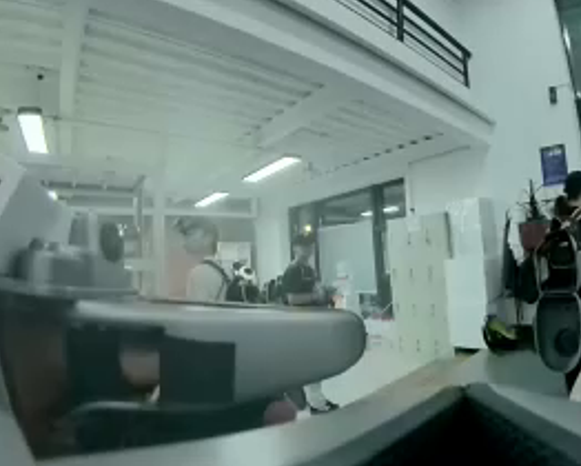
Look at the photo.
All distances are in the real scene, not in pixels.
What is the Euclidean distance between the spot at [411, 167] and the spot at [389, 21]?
1.907 m
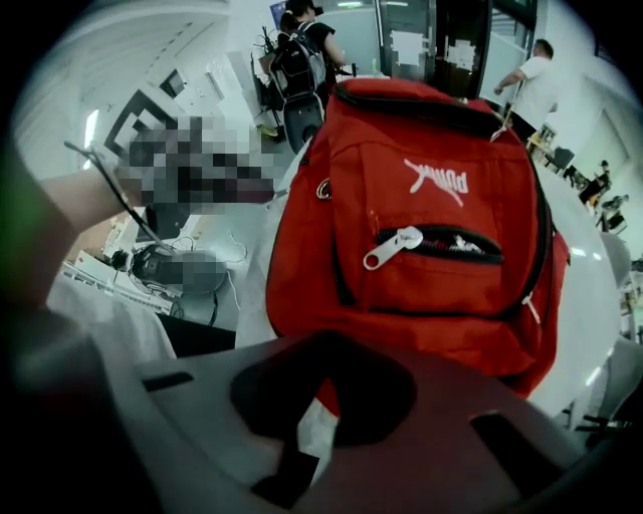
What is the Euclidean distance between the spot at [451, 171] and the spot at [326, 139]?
0.170 m
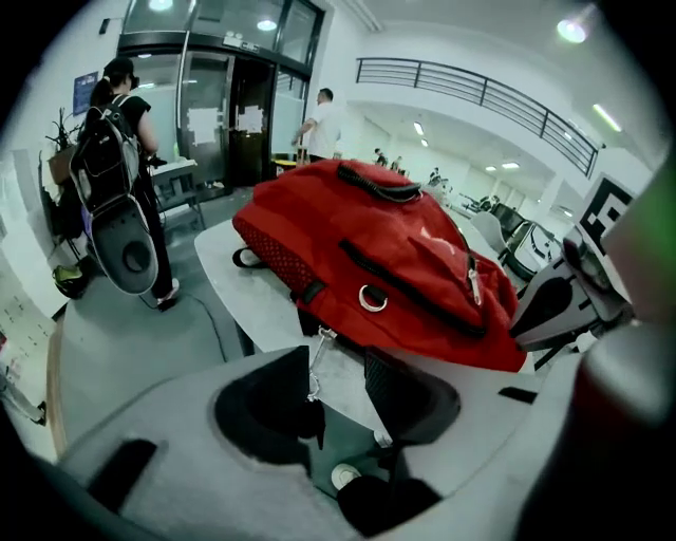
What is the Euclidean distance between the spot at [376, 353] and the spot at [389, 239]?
0.104 m
